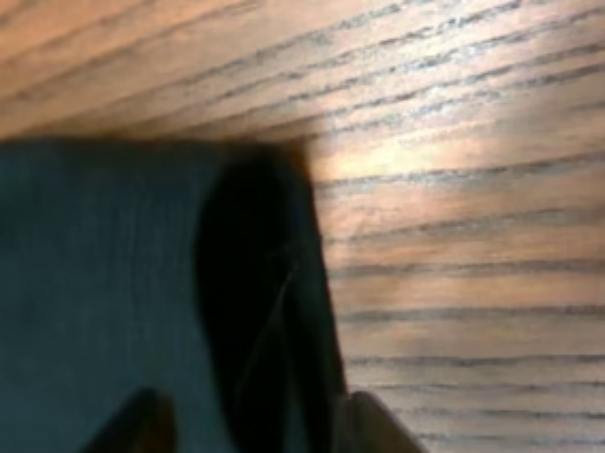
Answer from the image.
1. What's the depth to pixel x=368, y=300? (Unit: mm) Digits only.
137
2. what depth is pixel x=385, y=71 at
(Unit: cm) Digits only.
12.4
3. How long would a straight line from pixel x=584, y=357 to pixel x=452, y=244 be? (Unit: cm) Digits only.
2.9
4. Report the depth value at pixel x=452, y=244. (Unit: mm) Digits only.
128
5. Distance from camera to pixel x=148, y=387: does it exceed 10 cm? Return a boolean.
true
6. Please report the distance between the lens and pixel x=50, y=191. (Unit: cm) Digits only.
15.5
